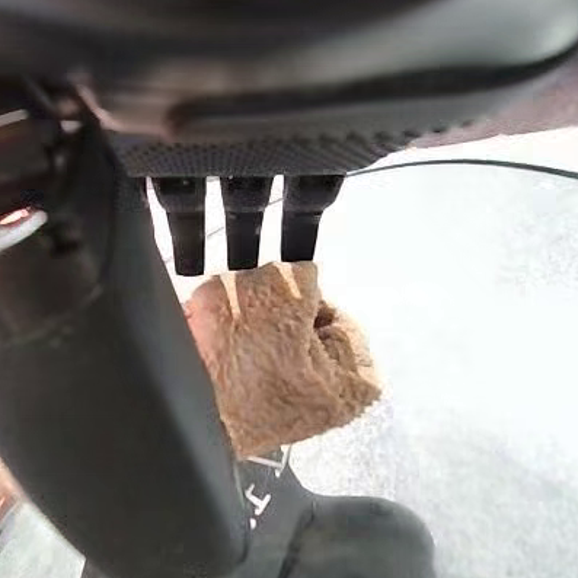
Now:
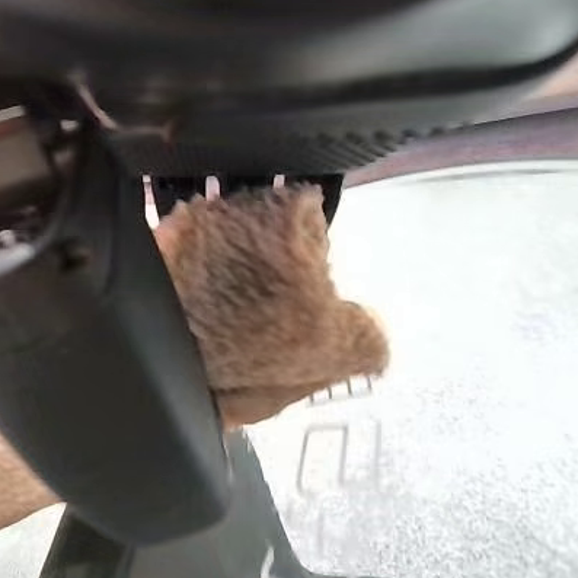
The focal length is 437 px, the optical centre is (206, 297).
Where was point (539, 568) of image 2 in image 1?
[514, 484]
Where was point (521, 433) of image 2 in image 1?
[502, 373]
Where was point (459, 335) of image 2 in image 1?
[450, 291]
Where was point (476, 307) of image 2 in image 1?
[466, 264]
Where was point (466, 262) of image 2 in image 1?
[457, 222]
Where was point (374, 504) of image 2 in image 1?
[376, 444]
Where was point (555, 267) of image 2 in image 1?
[537, 220]
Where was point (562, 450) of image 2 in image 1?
[537, 385]
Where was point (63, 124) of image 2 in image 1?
on the gripper
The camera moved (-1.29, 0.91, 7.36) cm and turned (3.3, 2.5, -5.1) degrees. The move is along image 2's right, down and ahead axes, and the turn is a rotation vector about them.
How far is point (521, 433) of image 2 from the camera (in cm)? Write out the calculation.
Same point in image 1: (502, 373)
Lens distortion: small
With the camera's turn undone = (502, 373) rotated by (-3.3, -2.5, 5.1) degrees = (470, 422)
Disparity in x = 470 - 521 = -51 px
Pixels from centre = 470 - 206 = 264 px
Depth = (focal length * move right - pixels from centre * move ahead) / disparity = (437 * (-1.29) - 264 * 7.36) / (-51) = (-563.73 - 1943.04) / (-51) = -2506.77 / (-51) = 49.2 cm
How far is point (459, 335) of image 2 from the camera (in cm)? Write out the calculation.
Same point in image 1: (450, 291)
Lens distortion: small
With the camera's turn undone = (450, 291) rotated by (-3.3, -2.5, 5.1) degrees = (425, 336)
Disparity in x = 425 - 459 = -34 px
Pixels from centre = 425 - 206 = 219 px
Depth = (focal length * move right - pixels from centre * move ahead) / disparity = (437 * (-1.29) - 219 * 7.36) / (-34) = (-563.73 - 1611.84) / (-34) = -2175.57 / (-34) = 64.0 cm
